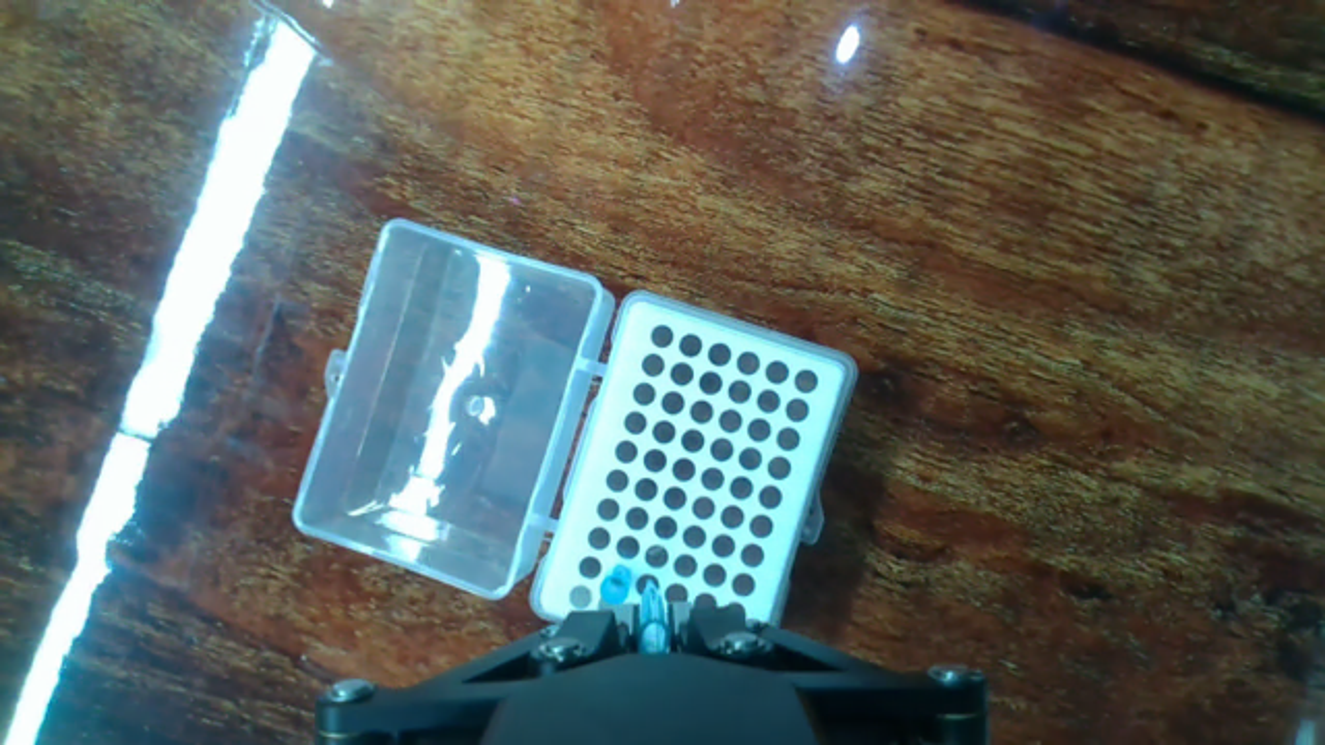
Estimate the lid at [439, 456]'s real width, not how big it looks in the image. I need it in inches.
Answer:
My estimate is 3.7 in.
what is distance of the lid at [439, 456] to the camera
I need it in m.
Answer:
The lid at [439, 456] sits about 0.376 m away.
